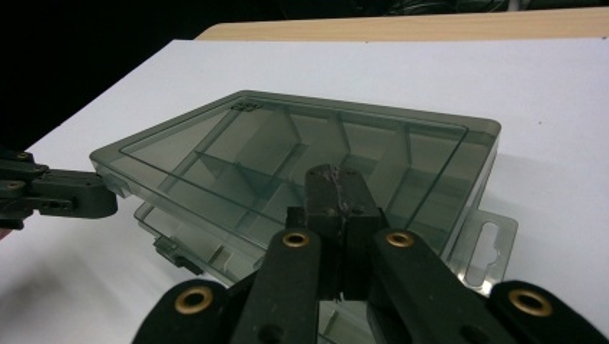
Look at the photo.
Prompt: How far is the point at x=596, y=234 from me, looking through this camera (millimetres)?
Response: 156 mm.

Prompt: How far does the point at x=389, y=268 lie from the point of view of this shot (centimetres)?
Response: 6.1 cm.

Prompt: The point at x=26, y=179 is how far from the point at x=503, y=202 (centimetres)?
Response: 28.6 cm.

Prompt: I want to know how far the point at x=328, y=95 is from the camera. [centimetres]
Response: 30.8 cm.

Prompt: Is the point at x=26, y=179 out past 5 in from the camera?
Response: Yep.

